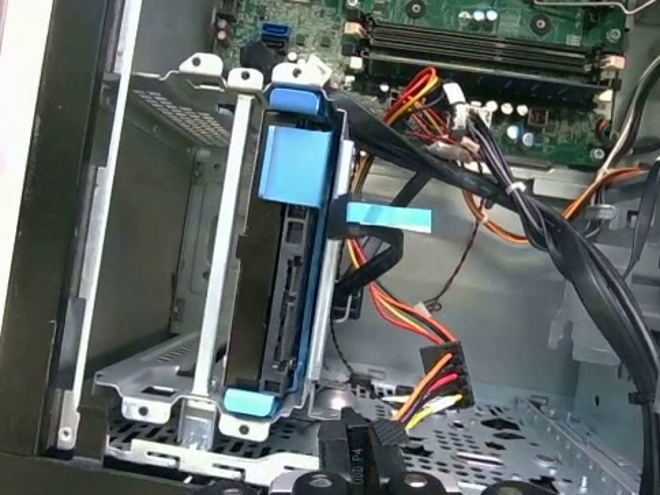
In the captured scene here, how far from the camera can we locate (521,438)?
0.884ft

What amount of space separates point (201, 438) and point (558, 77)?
276 mm

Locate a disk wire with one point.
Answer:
[434, 383]

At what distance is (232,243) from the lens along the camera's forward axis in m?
0.194

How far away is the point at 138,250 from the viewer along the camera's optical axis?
0.869 feet

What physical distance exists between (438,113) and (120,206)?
161 mm

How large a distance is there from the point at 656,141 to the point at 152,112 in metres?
0.292

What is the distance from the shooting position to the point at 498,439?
26.1 centimetres

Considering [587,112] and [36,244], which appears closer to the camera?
[36,244]

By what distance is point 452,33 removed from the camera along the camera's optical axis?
0.318 meters

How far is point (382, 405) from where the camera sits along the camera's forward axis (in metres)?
0.294

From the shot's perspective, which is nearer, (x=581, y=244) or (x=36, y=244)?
(x=36, y=244)

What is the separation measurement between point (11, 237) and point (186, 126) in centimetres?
17.0

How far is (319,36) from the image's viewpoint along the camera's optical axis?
328 mm

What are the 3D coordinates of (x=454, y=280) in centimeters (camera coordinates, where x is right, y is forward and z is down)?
(7.8, 34.1, 2.0)

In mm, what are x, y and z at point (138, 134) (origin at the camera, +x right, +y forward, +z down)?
(-89, 248, -52)

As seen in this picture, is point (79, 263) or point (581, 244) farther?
point (581, 244)

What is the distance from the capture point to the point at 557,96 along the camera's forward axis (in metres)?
0.310
